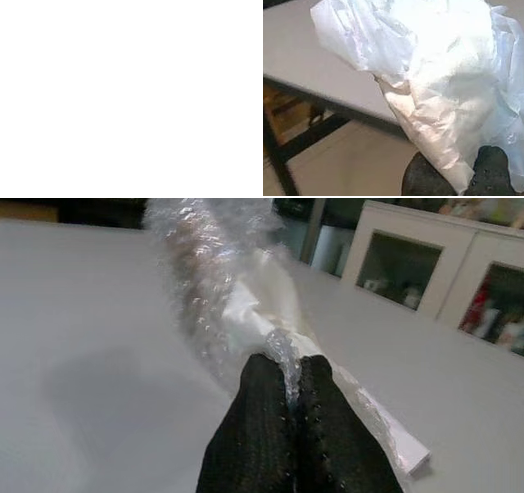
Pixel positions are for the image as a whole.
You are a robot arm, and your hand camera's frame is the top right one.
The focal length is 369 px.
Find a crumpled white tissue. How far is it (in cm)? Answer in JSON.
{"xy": [437, 75], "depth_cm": 8.3}
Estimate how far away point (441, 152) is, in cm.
8.2
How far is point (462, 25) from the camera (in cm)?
8.8
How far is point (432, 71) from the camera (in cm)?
8.4
